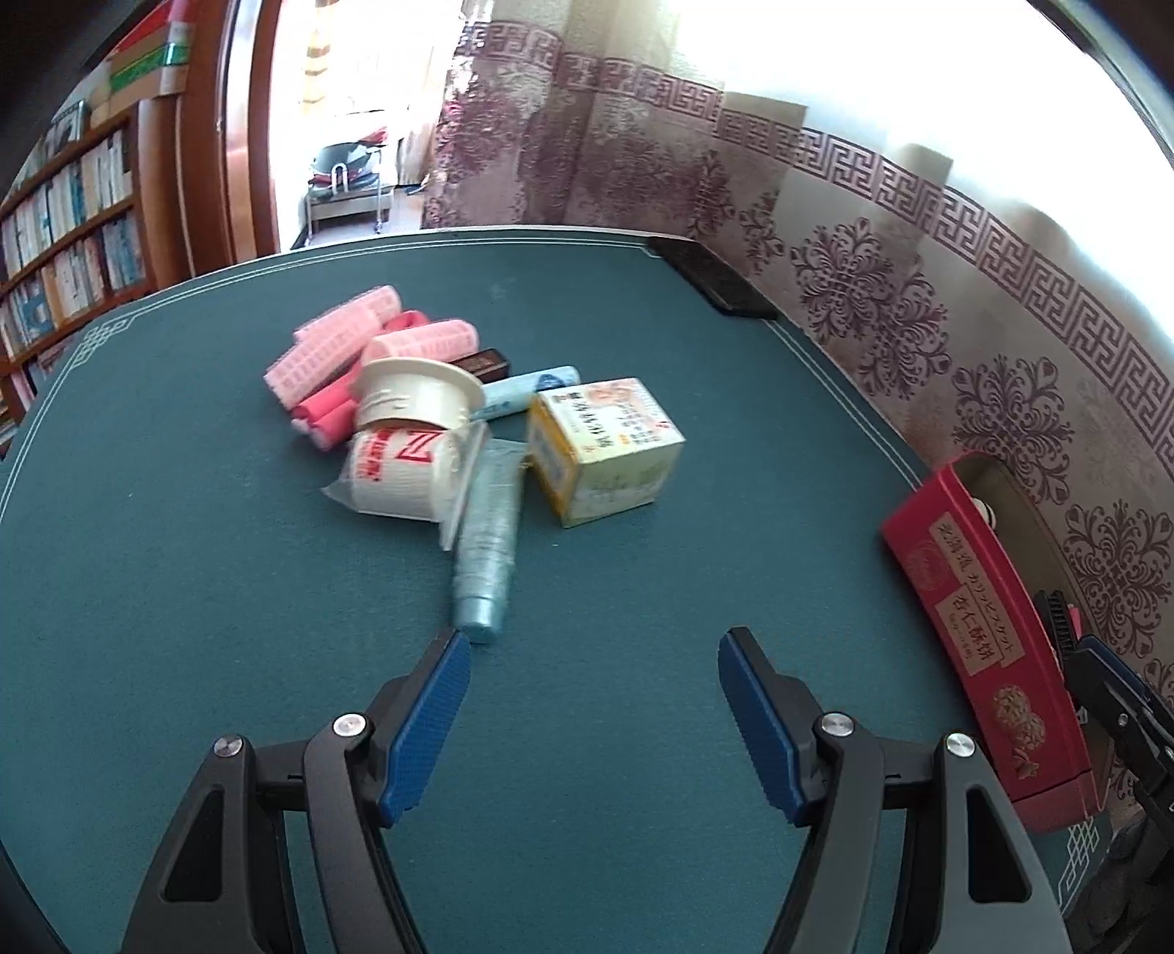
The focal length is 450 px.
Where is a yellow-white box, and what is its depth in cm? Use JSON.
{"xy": [602, 448], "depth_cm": 17.9}
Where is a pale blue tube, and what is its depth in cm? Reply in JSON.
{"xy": [487, 547], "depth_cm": 17.6}
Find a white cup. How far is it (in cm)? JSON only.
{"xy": [406, 448], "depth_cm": 16.7}
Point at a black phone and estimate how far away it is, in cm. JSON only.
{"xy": [716, 283], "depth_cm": 41.0}
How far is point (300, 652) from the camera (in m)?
0.14
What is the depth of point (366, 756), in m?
0.07
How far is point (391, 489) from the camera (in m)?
0.17
